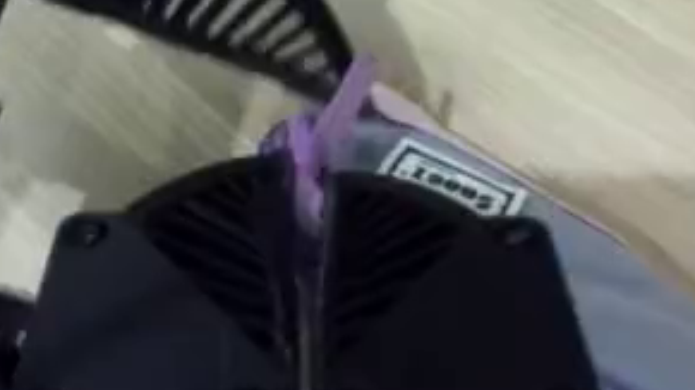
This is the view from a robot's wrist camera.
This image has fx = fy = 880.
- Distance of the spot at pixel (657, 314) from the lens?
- I'd say 256 mm.
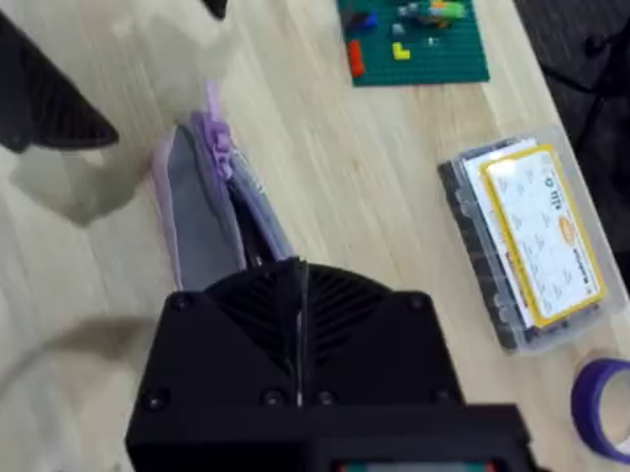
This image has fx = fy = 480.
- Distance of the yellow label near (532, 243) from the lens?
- I'd say 456 mm.
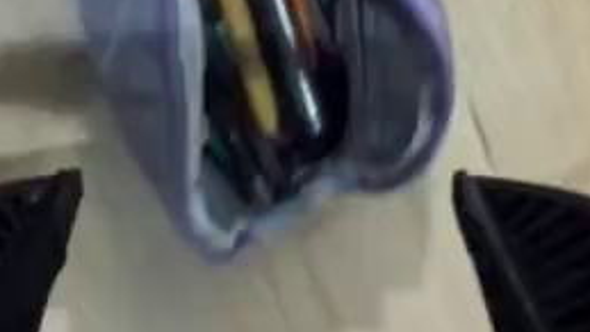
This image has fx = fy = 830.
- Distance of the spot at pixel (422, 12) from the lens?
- I'd say 254 mm.
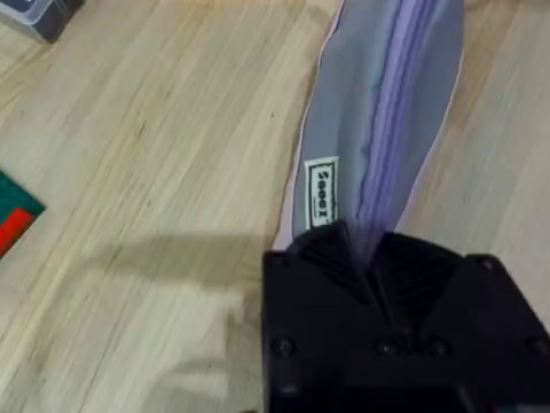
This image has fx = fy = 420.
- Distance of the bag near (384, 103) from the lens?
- I'd say 187 mm.
